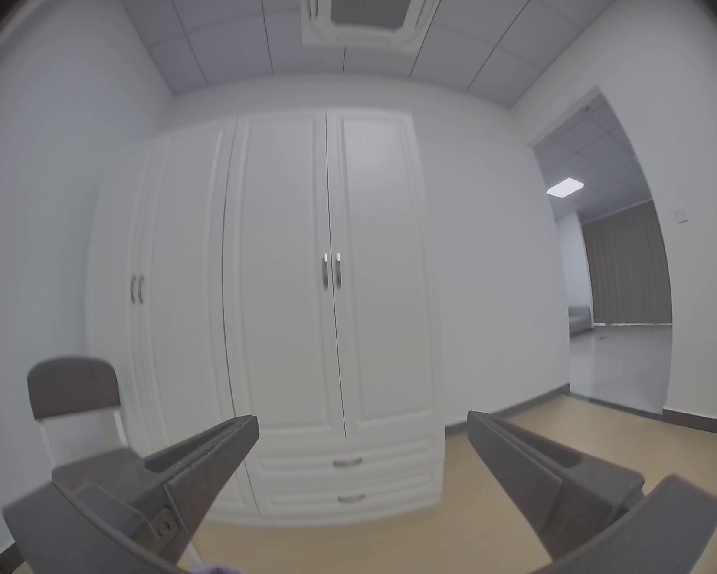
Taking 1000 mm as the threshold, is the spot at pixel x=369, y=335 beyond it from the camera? no
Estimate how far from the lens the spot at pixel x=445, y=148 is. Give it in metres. 1.525 m
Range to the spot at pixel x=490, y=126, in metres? 1.662 m
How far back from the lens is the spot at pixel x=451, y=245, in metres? 1.427 m
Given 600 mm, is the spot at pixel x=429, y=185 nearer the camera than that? no
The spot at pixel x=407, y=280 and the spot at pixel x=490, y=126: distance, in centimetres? 200.4 cm
